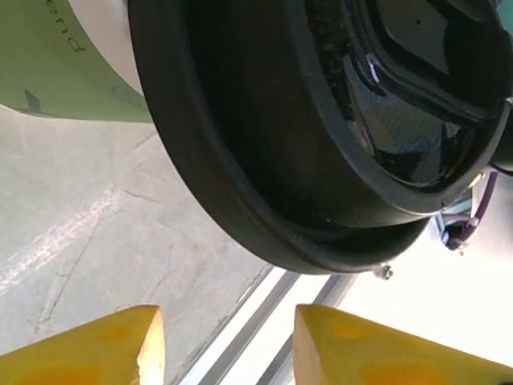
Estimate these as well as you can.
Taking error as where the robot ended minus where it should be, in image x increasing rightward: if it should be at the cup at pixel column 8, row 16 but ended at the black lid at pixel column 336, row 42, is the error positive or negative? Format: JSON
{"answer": "positive"}

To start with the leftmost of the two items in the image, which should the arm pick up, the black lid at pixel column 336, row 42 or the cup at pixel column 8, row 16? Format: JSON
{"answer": "the cup"}

